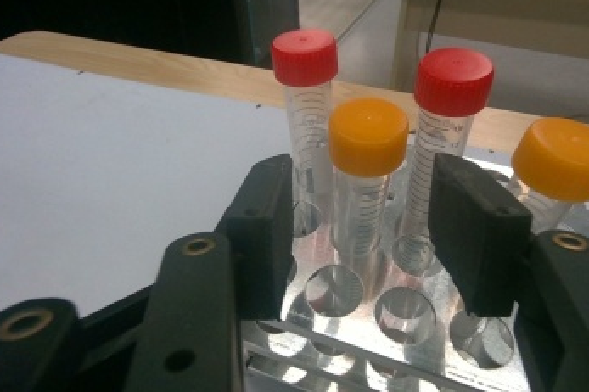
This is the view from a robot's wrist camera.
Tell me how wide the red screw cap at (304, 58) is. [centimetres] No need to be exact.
Roughly 2 centimetres.
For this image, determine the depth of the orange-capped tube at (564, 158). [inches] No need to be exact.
Roughly 3 inches.
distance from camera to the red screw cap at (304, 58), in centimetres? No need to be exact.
Roughly 11 centimetres.
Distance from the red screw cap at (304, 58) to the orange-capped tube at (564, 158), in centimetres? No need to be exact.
Roughly 7 centimetres.
